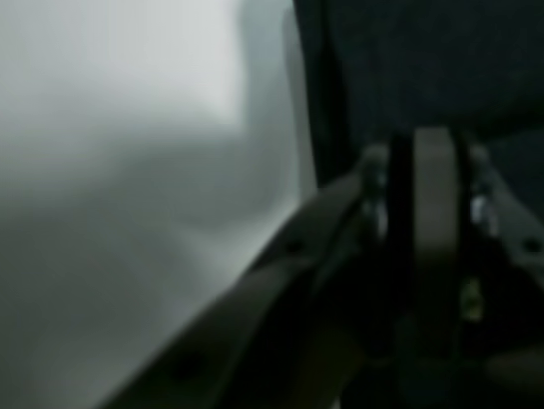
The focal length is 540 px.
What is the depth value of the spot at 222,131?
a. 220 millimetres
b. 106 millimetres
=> a.
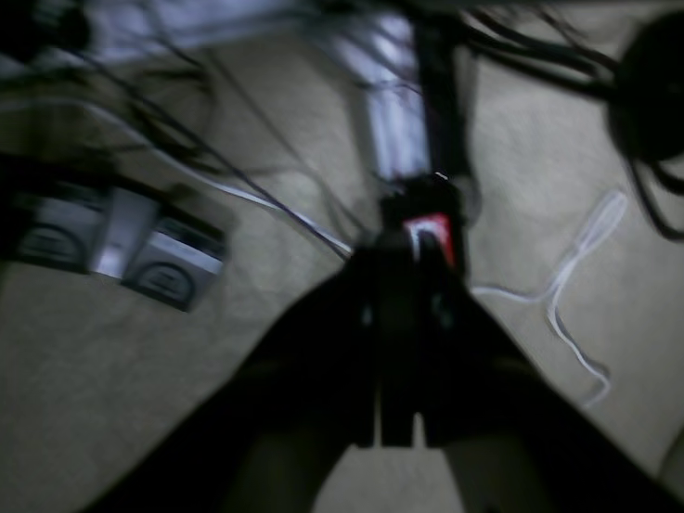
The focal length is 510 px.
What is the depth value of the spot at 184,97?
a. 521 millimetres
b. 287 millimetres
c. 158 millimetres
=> a.
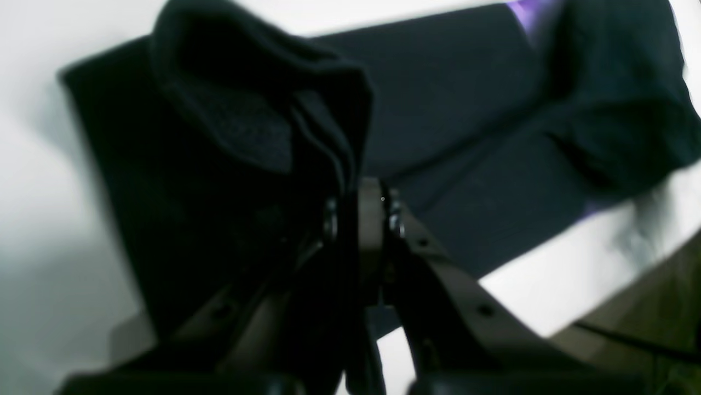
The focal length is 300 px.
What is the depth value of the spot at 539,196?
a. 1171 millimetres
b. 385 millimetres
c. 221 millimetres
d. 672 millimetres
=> c.
